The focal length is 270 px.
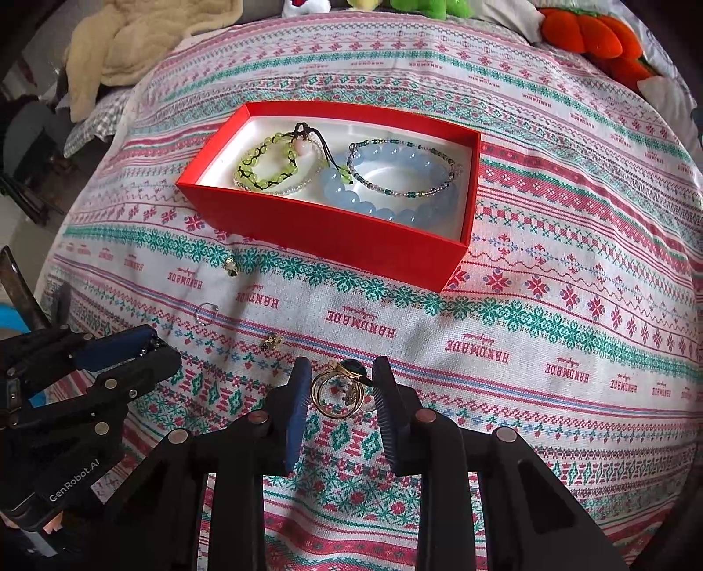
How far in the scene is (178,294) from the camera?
180 mm

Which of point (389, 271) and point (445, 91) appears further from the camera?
point (445, 91)

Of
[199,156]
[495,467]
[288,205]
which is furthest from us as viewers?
[199,156]

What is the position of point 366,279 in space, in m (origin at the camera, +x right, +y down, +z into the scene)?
(0.013, -0.011, 0.163)

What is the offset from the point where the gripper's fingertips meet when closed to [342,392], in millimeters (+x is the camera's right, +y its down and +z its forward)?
(-2, 18, 18)

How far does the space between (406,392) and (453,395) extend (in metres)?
0.062

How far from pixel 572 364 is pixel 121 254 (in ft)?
1.272

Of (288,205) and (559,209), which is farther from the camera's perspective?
(559,209)

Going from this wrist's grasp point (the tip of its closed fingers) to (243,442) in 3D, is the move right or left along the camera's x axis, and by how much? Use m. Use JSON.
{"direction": "left", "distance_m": 0.030}

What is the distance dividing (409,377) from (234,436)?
0.349ft

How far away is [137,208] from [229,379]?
0.195 meters

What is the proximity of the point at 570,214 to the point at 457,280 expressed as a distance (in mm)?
131

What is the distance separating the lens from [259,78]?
241mm

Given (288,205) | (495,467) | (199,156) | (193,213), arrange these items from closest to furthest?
(495,467) → (288,205) → (199,156) → (193,213)

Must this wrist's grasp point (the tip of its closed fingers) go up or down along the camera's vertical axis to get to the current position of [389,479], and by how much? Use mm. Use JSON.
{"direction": "down", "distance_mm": 61}

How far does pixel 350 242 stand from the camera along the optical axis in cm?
14.3

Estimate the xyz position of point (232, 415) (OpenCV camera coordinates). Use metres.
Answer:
(-0.069, 0.073, 0.146)

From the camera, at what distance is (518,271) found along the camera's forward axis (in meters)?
0.152

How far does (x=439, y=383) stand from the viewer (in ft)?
0.459

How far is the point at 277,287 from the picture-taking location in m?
0.163

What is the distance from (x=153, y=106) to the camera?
30.8 centimetres

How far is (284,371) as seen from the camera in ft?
0.500

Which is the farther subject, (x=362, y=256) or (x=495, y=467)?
(x=362, y=256)

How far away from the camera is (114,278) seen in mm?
196

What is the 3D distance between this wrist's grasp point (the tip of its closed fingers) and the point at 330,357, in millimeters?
28

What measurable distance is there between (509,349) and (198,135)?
345 mm

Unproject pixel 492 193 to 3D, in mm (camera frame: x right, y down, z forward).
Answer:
(116, -82, 178)
